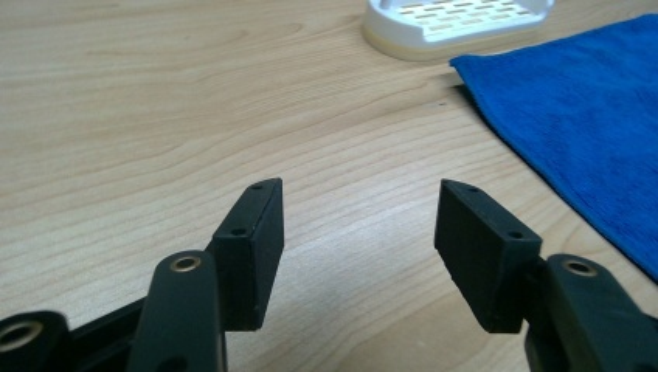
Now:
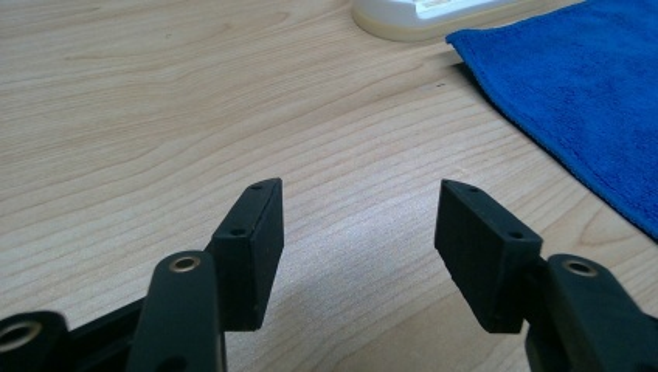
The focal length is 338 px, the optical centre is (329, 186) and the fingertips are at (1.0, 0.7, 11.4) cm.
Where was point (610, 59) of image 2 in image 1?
[591, 92]
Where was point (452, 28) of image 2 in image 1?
[454, 52]
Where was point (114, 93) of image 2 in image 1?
[137, 90]
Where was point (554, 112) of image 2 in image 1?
[543, 136]
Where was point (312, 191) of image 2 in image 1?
[328, 195]
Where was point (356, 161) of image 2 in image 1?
[367, 170]
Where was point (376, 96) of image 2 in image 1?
[384, 110]
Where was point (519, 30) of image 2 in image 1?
[513, 58]
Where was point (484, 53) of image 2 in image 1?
[482, 77]
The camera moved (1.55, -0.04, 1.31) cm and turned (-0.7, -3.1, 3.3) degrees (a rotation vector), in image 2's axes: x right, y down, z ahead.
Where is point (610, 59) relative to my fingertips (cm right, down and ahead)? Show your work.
Same point in image 1: (591, 92)
Lens distortion: small
With the camera's turn undone = (591, 92) rotated by (0.7, 3.1, -3.3) degrees = (616, 67)
Parallax in y = 67 - 59 = 8 px, too small to triangulate
Estimated depth ≈ 20.7 cm
Right of the camera ≈ 17.4 cm
Down from the camera ≈ -7.9 cm
From the fingertips = (right, down, depth) - fingertips = (17.4, -7.9, 20.7) - (1.0, 0.7, 11.4) = (16.4, -8.6, 9.3) cm
Between the fingers? no
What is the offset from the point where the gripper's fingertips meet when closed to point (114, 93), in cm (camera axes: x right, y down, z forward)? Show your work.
Same point in image 1: (137, 90)
Lens distortion: small
With the camera's turn undone = (137, 90) rotated by (0.7, 3.1, -3.3) degrees = (155, 99)
Parallax in x = 155 - 114 = 41 px
Pixels from centre = 155 - 329 = -174 px
Depth = (focal length · move right - pixels from centre · move ahead) / parallax = (338 · 1.55 - (-174) · 1.31) / 41 = (523.9 - (-227.94)) / 41 = 751.84 / 41 = 18.3 cm
Right of the camera ≈ -11.8 cm
Down from the camera ≈ -5.1 cm
From the fingertips = (right, down, depth) - fingertips = (-11.8, -5.1, 18.3) - (1.0, 0.7, 11.4) = (-12.8, -5.8, 6.9) cm
Between the fingers? no
